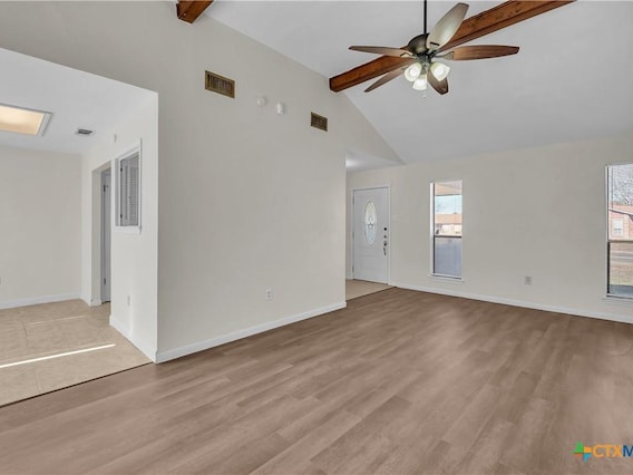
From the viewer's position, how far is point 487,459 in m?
1.81

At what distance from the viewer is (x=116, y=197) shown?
151 inches

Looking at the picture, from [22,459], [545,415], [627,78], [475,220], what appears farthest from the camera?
[475,220]

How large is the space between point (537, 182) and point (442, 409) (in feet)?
14.6

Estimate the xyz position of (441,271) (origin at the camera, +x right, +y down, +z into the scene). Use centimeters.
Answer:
(252, 68, 645)

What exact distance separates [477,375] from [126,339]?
12.0 feet

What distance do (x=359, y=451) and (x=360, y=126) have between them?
15.7 feet

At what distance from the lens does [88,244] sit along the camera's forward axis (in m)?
5.13

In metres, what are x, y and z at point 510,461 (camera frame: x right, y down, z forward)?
(1.09, 1.25, 1.80)

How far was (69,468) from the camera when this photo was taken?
5.50 ft

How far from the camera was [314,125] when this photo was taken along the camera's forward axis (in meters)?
4.59

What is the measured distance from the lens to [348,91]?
503 cm

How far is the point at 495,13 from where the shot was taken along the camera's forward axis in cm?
320

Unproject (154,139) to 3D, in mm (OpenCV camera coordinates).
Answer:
(-1552, -932, 3010)

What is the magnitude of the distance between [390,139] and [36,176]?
239 inches

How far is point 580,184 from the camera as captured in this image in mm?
4816

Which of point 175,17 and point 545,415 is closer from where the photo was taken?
point 545,415

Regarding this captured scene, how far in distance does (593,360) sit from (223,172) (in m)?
4.25

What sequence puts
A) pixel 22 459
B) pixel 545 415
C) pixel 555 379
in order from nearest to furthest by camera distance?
pixel 22 459, pixel 545 415, pixel 555 379

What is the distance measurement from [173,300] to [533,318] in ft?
15.8

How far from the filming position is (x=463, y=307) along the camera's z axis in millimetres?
5229

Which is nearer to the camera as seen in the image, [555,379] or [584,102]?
[555,379]

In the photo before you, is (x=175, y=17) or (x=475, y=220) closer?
(x=175, y=17)
